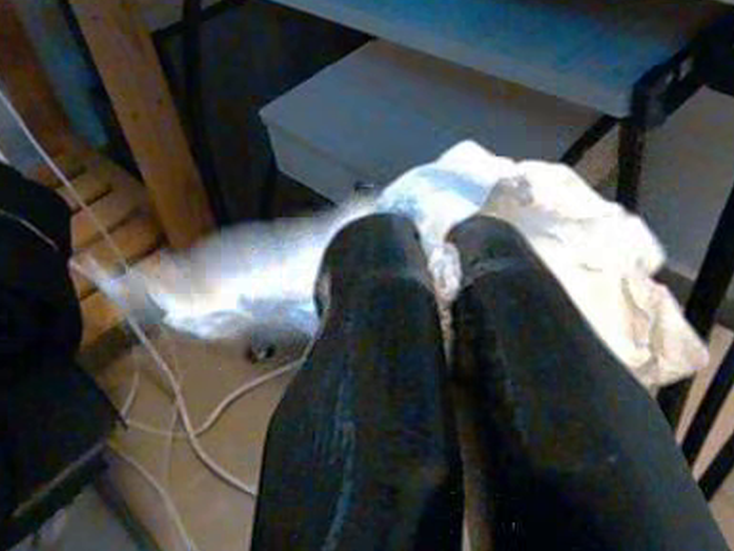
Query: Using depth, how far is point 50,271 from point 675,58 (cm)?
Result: 39.4
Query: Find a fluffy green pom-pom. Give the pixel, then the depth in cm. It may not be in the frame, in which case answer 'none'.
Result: none
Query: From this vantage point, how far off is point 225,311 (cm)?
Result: 11.5
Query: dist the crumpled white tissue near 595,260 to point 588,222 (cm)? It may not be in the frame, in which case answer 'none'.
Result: 0.6
